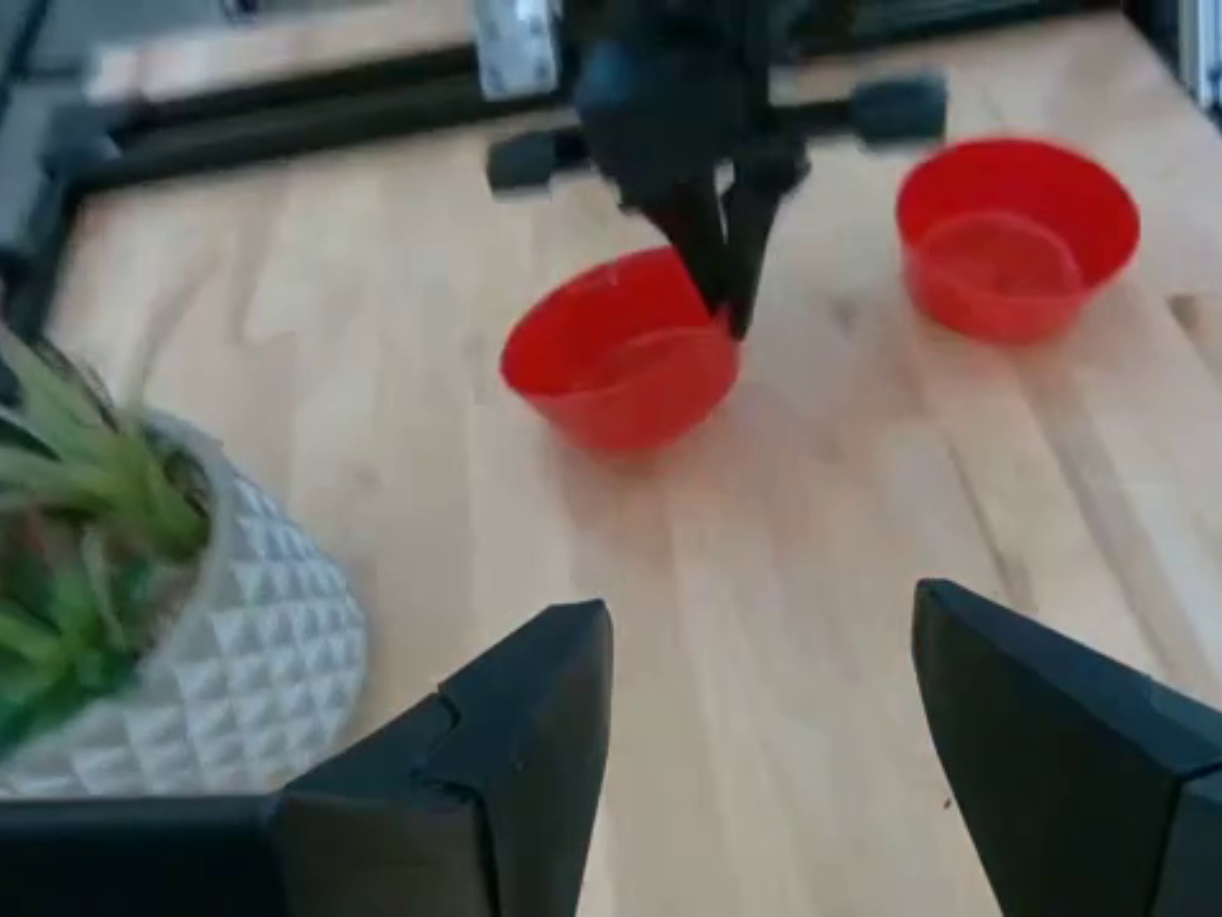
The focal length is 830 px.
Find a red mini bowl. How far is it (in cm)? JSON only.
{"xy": [1019, 225], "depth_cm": 46.5}
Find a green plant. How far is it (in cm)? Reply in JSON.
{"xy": [29, 505], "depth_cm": 24.0}
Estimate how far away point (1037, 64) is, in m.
0.539
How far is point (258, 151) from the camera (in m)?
0.548
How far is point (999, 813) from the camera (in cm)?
8.3
